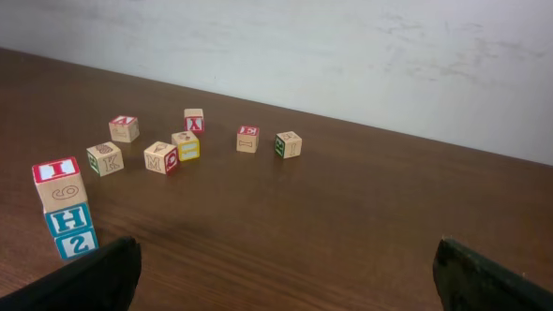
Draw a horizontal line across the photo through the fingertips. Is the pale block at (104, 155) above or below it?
The pale block at (104, 155) appears above the fingertips in the photo.
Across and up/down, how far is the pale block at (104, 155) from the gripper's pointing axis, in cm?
It's 23.1 cm left and 10.3 cm down.
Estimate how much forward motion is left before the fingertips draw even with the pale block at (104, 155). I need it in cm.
26.6 cm in the pointing direction.
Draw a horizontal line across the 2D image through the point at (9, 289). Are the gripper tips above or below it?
In the 2D image, the gripper tips are above the point at (9, 289).
